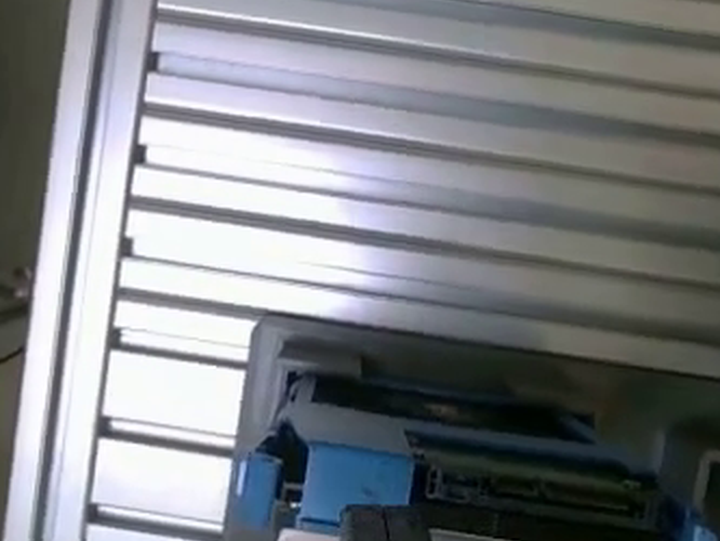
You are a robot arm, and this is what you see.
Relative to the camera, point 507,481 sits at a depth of 21.7 cm.
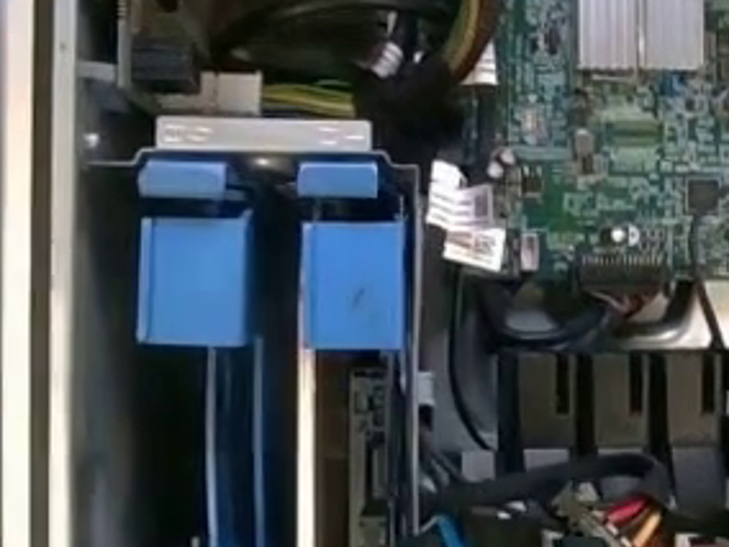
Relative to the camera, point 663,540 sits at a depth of 26.2 cm.
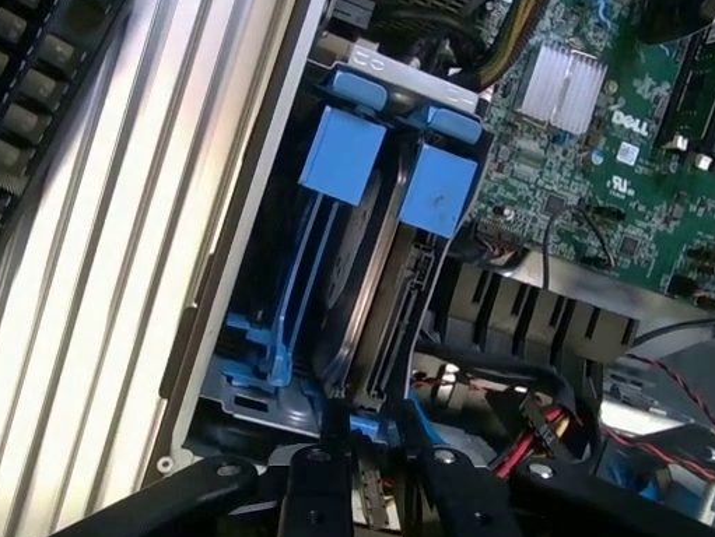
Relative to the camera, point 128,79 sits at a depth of 30.3 cm.
